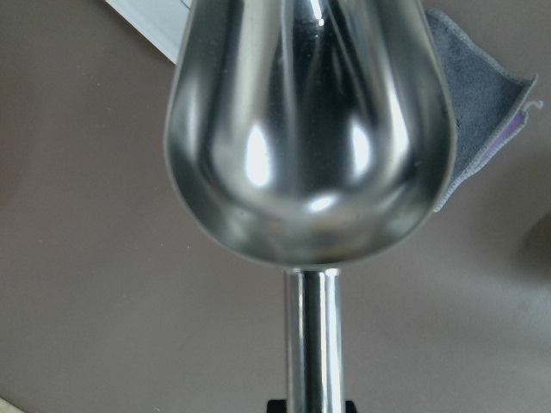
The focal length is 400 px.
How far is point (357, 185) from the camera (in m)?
0.142
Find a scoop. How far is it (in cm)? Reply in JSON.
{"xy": [311, 138], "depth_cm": 14.1}
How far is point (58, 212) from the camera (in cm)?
34.4
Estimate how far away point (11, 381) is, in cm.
39.4
